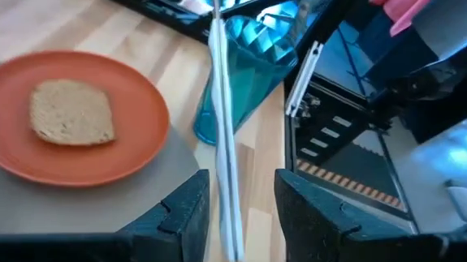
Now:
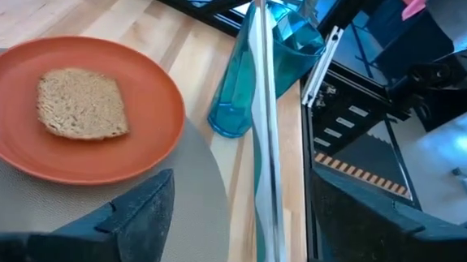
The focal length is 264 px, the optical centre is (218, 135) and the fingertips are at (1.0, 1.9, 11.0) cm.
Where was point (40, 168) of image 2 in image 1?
[32, 171]
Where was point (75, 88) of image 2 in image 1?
[66, 99]
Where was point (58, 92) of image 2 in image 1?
[49, 102]
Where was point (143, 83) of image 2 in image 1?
[130, 94]
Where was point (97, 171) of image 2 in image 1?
[84, 174]
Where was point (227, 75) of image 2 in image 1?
[208, 86]
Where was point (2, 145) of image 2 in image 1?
out of view
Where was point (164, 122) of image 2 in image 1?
[149, 129]
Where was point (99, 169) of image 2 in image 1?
[87, 172]
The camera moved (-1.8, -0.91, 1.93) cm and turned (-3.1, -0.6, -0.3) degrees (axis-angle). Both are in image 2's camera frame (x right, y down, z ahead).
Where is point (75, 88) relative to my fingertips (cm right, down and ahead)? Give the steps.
Match in image 1: (66, 99)
Lens distortion: small
With the camera's turn undone = (66, 99) rotated by (3.1, 0.6, 0.3) degrees = (69, 84)
Disparity in x = 69 - 75 = -6 px, too small to triangulate
Estimated depth ≈ 29.0 cm
Right of the camera = (x - centre x) × depth / focal length = (75 - 218) × 29.0 / 264 = -15.7 cm
Down from the camera = (y - centre y) × depth / focal length = (88 - 135) × 29.0 / 264 = -5.2 cm
From the fingertips = (right, down, depth) - fingertips = (-15.7, -5.2, 29.0) - (1.0, 1.9, 11.0) = (-16.7, -7.1, 18.0) cm
Between the fingers? no
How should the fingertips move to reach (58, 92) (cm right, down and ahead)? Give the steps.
Match in image 1: (49, 102)
Lens distortion: small
With the camera's turn undone = (49, 102) rotated by (3.1, 0.6, 0.3) degrees = (52, 87)
Disparity in x = 52 - 58 = -6 px, too small to triangulate
Estimated depth ≈ 27.6 cm
Right of the camera ≈ -17.0 cm
Down from the camera ≈ -4.5 cm
From the fingertips = (right, down, depth) - fingertips = (-17.0, -4.5, 27.6) - (1.0, 1.9, 11.0) = (-18.0, -6.4, 16.6) cm
Between the fingers? no
